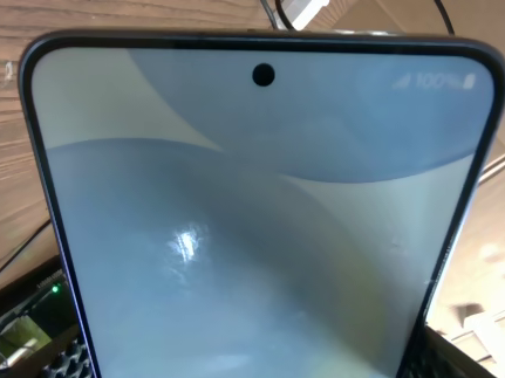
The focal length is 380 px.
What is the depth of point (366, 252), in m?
0.072
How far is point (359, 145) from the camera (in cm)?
6.2
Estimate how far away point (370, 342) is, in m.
0.083
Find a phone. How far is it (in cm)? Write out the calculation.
Pixel: (261, 234)
Edges: (53, 225), (462, 225)
Size in the image = 462 − 53 = 409 px
Actual size ≈ 7.5 cm
Distance from the camera = focal length × actual size ÷ size in the image = 380 × 7.5 ÷ 409 = 7.0 cm
